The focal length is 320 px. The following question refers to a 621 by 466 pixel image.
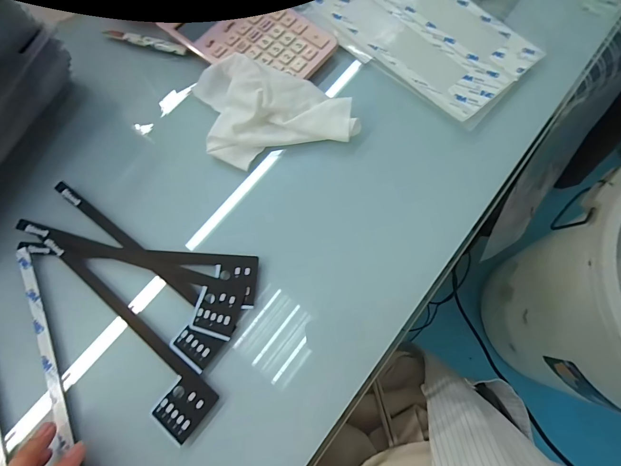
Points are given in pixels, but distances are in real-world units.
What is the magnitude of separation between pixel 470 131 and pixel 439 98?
0.147ft

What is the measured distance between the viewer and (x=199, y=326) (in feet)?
0.877

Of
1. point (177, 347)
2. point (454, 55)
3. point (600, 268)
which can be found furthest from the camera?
point (600, 268)

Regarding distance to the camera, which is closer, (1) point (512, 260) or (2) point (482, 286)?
(1) point (512, 260)

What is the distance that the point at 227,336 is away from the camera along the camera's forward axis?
0.867 ft

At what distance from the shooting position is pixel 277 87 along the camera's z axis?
30.7cm

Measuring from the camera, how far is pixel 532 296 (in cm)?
69.8

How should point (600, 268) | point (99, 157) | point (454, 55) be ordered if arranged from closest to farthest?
1. point (454, 55)
2. point (99, 157)
3. point (600, 268)

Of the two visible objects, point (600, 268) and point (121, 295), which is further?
point (600, 268)

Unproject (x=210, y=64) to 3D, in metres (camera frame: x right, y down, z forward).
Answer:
(-0.103, -0.175, 0.335)

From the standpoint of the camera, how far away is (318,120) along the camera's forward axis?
313 mm

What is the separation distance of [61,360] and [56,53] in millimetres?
286

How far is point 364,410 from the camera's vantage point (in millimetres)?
349

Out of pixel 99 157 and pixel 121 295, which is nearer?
pixel 121 295

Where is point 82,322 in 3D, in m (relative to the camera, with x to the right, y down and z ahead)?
(-0.210, 0.083, 0.297)

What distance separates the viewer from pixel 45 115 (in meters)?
0.329

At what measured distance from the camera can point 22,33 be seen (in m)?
0.281

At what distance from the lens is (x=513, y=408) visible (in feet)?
1.352

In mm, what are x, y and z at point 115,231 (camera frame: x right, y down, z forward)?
(-178, -2, 295)

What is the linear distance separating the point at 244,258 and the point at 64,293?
16.8 cm

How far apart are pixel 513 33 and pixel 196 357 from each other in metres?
0.447

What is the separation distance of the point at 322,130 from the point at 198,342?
0.220 metres

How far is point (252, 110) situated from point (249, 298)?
17.6cm
